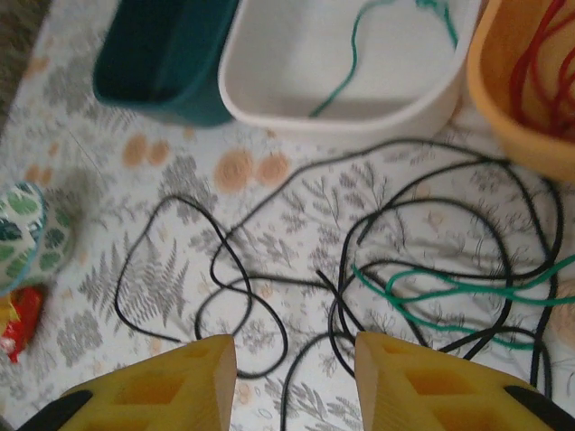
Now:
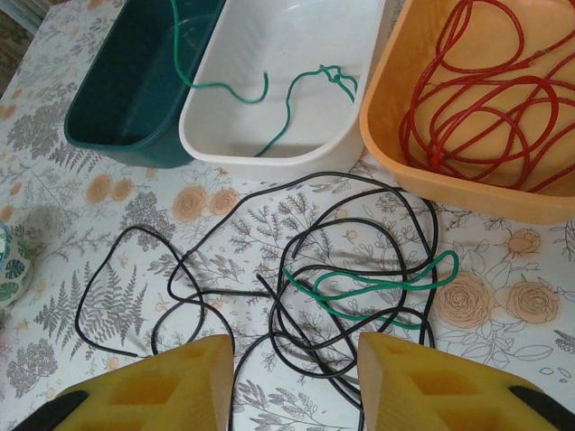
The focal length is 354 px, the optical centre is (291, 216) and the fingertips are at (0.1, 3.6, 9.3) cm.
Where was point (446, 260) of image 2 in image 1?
[574, 266]
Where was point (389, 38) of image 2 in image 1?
out of view
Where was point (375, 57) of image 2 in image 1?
out of view
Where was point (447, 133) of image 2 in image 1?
out of view
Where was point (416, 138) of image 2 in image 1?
[535, 89]
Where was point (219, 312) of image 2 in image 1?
[266, 302]
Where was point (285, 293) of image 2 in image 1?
[348, 287]
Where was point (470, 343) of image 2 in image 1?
out of view
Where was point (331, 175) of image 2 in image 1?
[410, 141]
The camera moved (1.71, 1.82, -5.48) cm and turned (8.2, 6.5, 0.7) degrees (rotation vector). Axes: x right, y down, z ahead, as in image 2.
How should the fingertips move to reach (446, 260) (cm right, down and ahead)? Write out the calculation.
Same point in image 1: (574, 266)
Lens distortion: small
Without the rotation = (574, 266) rotated by (-8.2, -6.5, -0.7) degrees = (521, 310)
Disparity in x = 521 - 446 = 75 px
Pixels from centre = 521 - 291 = 230 px
Depth = (focal length · move right - pixels from centre · move ahead) / disparity = (354 · 1.71 - 230 · (-5.48)) / 75 = (605.34 - (-1260.4)) / 75 = 1865.74 / 75 = 24.9 cm
Right of the camera = (x - centre x) · depth / focal length = (446 - 291) · 24.9 / 354 = 10.9 cm
Down from the camera = (y - centre y) · depth / focal length = (260 - 216) · 24.9 / 354 = 3.1 cm
Offset = (right, down, depth) - fingertips = (10.9, 3.1, 24.9) - (0.1, 3.6, 9.3) = (10.8, -0.5, 15.6) cm
Between the fingers? no
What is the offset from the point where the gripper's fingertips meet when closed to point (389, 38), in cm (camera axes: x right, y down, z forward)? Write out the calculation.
Same point in image 1: out of view, so can't triangulate
Depth by eye ≈ 27.7 cm
Right of the camera ≈ 7.8 cm
Down from the camera ≈ -14.1 cm
Offset = (right, down, depth) - fingertips = (7.8, -14.1, 27.7) - (0.1, 3.6, 9.3) = (7.7, -17.7, 18.4) cm
Between the fingers? no
